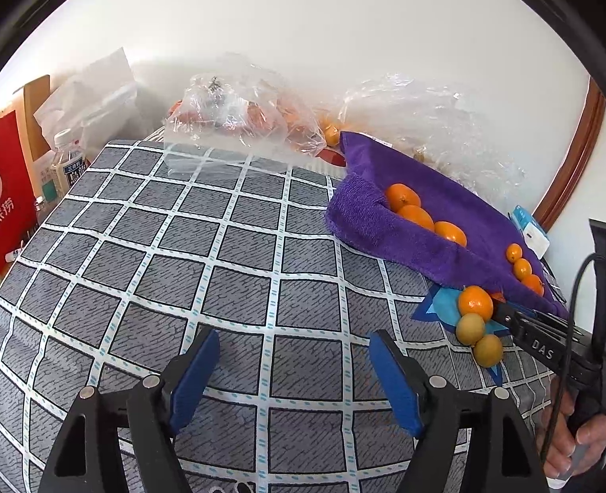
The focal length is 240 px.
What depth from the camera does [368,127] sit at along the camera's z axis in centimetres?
36.5

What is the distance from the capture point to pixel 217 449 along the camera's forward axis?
72 mm

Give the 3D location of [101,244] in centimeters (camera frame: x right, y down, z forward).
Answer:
(-13.7, -0.5, 12.5)

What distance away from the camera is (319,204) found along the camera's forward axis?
216 mm

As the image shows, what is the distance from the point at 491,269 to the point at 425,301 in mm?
87

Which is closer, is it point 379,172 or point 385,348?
point 385,348

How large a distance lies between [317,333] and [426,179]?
310mm

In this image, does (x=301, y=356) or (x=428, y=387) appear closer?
(x=428, y=387)

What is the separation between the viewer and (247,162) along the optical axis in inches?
9.00

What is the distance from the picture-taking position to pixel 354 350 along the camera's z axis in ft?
0.413

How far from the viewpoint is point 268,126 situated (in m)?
0.256

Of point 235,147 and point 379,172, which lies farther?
point 379,172

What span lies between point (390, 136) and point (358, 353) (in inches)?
14.78

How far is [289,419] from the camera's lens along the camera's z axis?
9.2 centimetres

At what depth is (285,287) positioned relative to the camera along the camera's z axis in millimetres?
147

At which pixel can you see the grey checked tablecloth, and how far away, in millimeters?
[160,239], 146 millimeters

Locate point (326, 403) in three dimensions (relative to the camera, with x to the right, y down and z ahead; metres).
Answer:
(0.012, 0.076, 0.101)

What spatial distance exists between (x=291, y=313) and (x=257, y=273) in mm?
34
